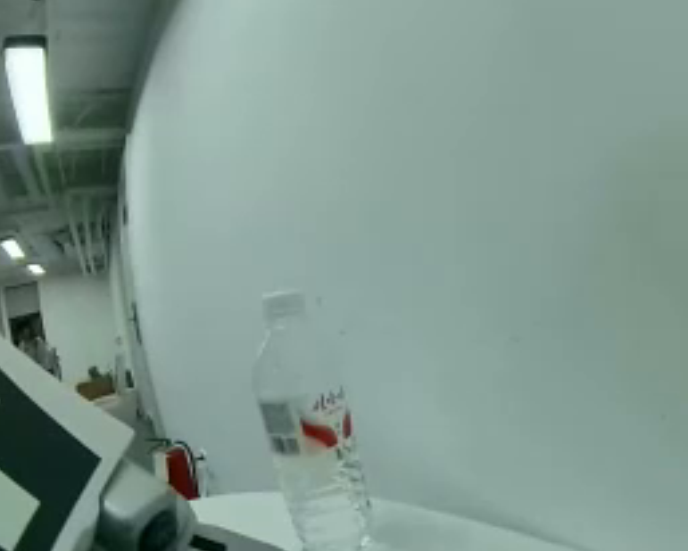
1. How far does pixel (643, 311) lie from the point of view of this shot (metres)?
It's roughly 0.201 m from the lens.
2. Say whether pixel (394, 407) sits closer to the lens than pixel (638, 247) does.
no
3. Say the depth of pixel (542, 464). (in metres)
0.265 m, roughly.
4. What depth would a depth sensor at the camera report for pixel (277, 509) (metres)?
It's roughly 0.428 m from the lens.
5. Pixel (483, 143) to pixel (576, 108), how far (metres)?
Best guess: 0.083 m.
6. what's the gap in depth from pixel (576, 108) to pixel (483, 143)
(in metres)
My estimate is 0.072 m.
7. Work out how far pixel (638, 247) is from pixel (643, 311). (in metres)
Approximately 0.041 m.
